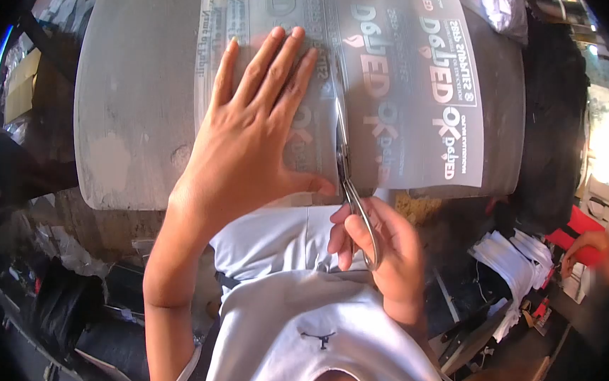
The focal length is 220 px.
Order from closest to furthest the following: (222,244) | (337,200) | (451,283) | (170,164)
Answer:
(170,164) < (337,200) < (222,244) < (451,283)

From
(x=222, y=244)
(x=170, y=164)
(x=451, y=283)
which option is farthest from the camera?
(x=451, y=283)

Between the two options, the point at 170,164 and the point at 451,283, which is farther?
the point at 451,283

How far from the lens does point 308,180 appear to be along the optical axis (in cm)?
22.4

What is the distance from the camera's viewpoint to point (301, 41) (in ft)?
0.607

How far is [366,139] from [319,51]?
0.360ft

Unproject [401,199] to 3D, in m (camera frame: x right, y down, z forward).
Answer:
(0.587, 0.056, 1.243)

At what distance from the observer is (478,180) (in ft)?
0.721

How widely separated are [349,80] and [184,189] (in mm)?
189

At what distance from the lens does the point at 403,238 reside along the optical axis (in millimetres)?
204

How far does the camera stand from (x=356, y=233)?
0.653ft

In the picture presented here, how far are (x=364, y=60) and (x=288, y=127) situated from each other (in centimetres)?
11.5

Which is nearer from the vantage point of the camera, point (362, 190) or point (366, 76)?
point (366, 76)

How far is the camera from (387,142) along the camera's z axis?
227 mm

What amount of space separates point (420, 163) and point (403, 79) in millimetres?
104

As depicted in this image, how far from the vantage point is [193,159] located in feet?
0.558

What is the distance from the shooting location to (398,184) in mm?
250

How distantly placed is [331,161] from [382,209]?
0.075 metres

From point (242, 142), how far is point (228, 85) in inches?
2.59

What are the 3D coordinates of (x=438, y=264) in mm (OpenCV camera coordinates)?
(1057, 588, 1426)

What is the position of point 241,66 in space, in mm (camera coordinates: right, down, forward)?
(-63, -124, 190)

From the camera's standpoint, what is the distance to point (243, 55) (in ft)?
0.613

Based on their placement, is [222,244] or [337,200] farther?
[222,244]
